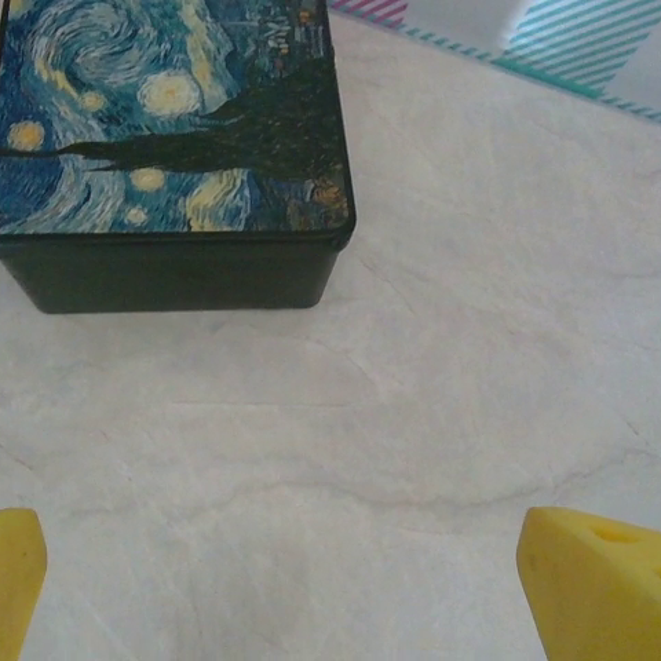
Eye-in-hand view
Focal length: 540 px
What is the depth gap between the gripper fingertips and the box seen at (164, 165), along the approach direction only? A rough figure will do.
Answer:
Approx. 20 cm.
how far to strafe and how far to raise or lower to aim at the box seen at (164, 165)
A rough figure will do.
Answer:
Adjust 5 cm left and 3 cm up.
